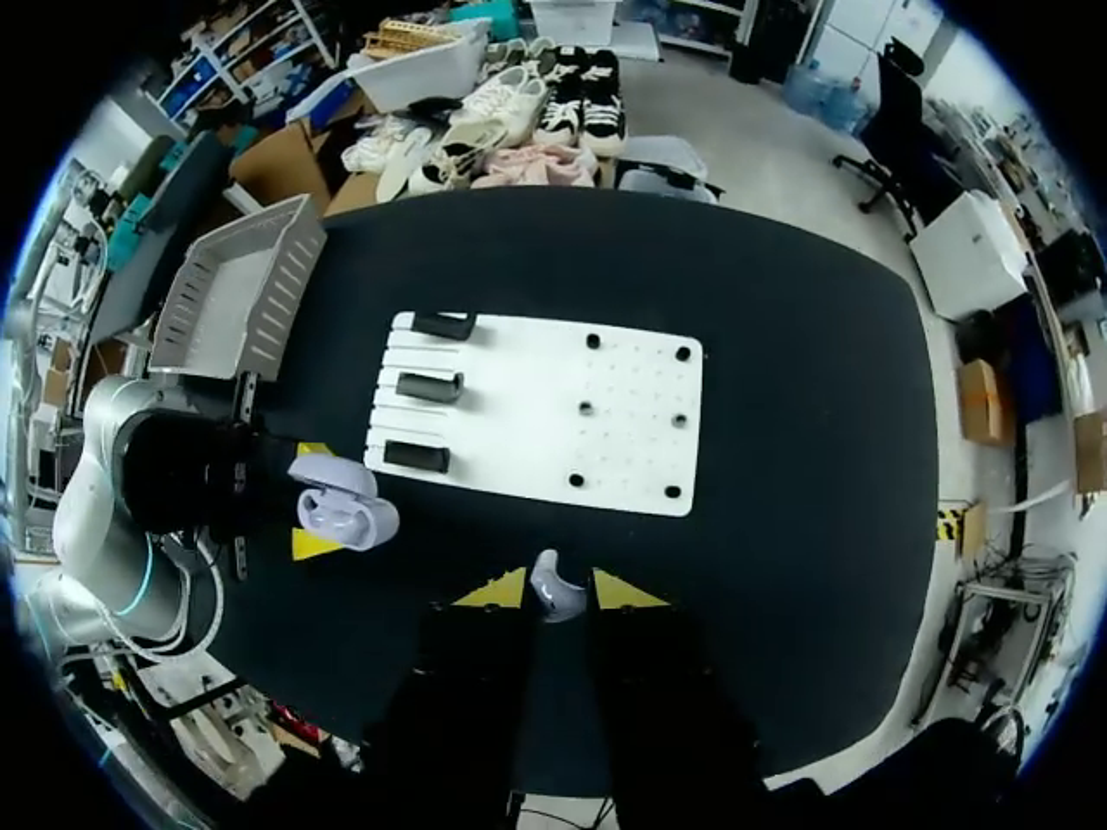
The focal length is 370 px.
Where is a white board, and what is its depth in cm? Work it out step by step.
Location: (521, 433)
Opposite edges: (526, 497), (547, 320)
Size in pixels = √((547 - 526)² + (497 - 320)²) = 178 px
Physical size ≈ 15.7 cm
Depth = focal length × physical size / size in pixels = 370 × 15.7 / 178 = 32.6 cm
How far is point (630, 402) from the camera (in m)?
0.306
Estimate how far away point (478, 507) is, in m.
0.308
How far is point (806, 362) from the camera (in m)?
0.310
